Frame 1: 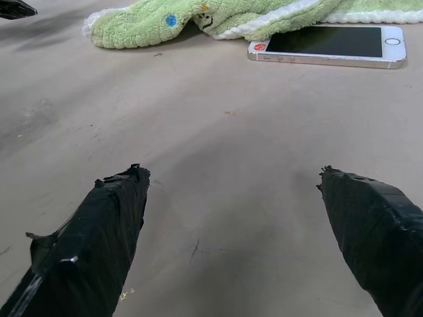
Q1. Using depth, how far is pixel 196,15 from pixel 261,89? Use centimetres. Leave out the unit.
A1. 11.3

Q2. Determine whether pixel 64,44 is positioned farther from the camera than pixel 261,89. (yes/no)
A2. yes

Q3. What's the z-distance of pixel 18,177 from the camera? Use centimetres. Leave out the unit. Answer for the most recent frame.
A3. 16.4

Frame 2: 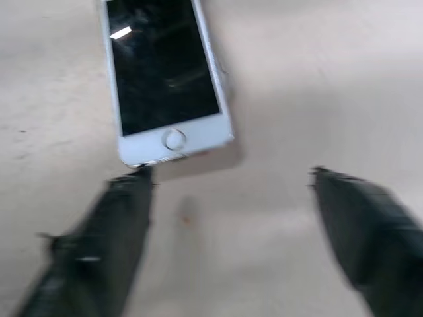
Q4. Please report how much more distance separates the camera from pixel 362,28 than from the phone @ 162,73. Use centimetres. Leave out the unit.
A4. 2.5

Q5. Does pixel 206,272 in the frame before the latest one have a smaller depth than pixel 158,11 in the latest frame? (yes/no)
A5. yes

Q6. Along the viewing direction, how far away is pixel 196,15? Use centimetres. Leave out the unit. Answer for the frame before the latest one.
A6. 24.5

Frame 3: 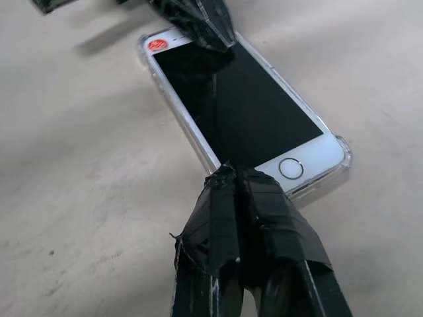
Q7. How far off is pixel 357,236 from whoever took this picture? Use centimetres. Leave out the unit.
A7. 10.3

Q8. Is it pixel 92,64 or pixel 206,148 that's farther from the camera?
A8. pixel 92,64

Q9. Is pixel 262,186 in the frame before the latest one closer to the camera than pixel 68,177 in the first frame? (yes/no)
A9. yes

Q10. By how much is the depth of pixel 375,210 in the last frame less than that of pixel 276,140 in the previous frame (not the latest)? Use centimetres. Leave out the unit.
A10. 3.2

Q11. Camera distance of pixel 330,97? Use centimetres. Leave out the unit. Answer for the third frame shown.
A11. 13.5

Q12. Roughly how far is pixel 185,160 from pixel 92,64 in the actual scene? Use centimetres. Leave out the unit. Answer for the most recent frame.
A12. 8.4

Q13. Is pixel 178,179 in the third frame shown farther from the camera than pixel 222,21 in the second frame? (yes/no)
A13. no

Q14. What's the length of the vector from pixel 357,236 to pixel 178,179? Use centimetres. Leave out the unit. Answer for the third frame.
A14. 7.8

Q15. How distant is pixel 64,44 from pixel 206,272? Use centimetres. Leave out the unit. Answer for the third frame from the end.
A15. 29.9

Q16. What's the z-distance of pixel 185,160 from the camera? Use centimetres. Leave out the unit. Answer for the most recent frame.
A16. 12.3

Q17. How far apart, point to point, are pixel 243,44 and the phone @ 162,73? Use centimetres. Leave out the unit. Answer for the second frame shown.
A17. 5.2

